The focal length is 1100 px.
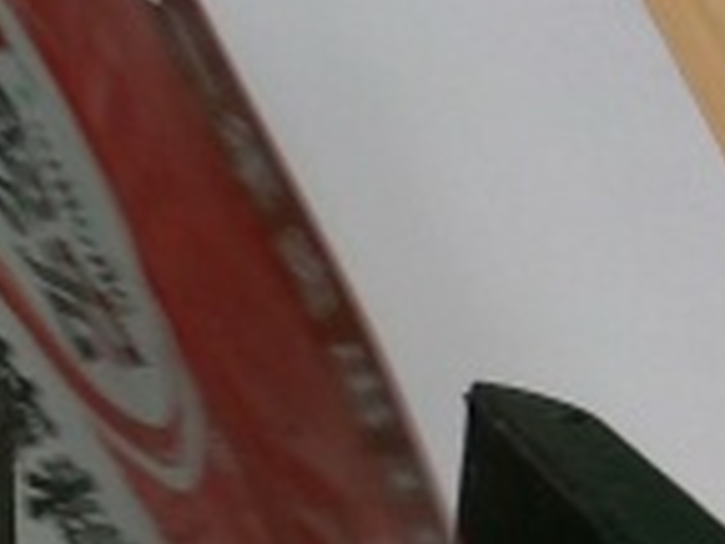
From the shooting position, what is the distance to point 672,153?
0.455m

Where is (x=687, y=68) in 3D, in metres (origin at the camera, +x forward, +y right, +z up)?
(0.515, 0.134, 0.085)

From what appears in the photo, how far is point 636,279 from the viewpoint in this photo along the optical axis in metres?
0.416

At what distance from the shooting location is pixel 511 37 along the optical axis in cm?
44.6

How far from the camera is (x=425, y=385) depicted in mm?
353

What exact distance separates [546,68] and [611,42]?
3.8 centimetres

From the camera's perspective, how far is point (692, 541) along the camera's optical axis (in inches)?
3.14

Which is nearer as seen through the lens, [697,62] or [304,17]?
[304,17]

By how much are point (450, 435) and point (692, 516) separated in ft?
0.879

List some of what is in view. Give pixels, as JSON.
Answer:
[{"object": "packet", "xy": [88, 299]}]

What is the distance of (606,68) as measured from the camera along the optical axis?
461mm

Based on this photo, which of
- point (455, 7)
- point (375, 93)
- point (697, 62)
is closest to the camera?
point (375, 93)

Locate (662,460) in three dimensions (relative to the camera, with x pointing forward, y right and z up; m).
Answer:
(0.382, 0.097, -0.063)

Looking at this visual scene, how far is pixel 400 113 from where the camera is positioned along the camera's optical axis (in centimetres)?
40.3

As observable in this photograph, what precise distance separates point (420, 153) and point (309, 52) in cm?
5.2

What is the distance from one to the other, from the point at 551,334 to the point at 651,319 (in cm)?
4.5

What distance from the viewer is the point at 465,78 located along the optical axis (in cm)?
42.6
